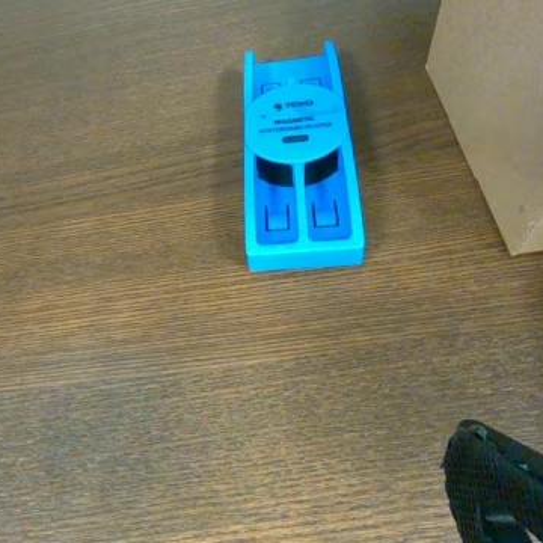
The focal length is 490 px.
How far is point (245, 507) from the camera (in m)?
0.18
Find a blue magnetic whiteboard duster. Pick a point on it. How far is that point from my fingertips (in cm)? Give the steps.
Where the fingertips would meet: pixel (204, 446), depth ≈ 9.5 cm
Blue magnetic whiteboard duster: pixel (303, 204), depth ≈ 22.3 cm
Ahead = object depth - fingertip depth = 22.3 - 9.5 = 12.8 cm
Right of the fingertips ≈ 4.4 cm
Down from the fingertips ≈ -6.5 cm
Distance = √(ahead² + right² + down²) = √(12.8² + 4.4² + (-6.5)²) = 15.0 cm
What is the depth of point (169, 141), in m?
0.29
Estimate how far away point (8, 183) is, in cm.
29.3
